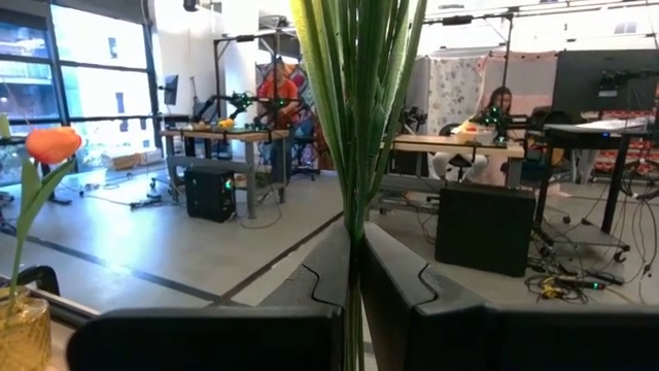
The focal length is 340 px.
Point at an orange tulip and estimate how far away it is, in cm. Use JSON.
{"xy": [51, 143], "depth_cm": 32.7}
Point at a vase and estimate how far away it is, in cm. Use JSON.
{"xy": [26, 340], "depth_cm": 38.7}
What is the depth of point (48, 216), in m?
3.308
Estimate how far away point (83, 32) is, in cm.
423.2
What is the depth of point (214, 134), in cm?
316.0
